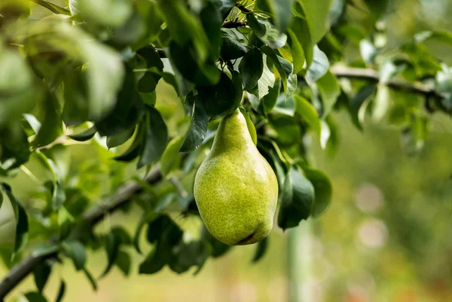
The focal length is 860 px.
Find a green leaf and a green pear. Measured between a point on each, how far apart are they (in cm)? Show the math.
Green leaf: at (123, 109), depth ≈ 57.0 cm
Green pear: at (236, 186), depth ≈ 66.0 cm
Offset across the image ≈ 9.4 cm
Depth offset = 66.0 - 57.0 = 9.0 cm
Straight-line distance = √(offset across the image² + depth offset²) = √(9.4² + 9.0²) = 13.0 cm
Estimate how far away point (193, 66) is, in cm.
55.2
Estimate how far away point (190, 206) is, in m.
0.861
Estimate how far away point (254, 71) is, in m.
0.634
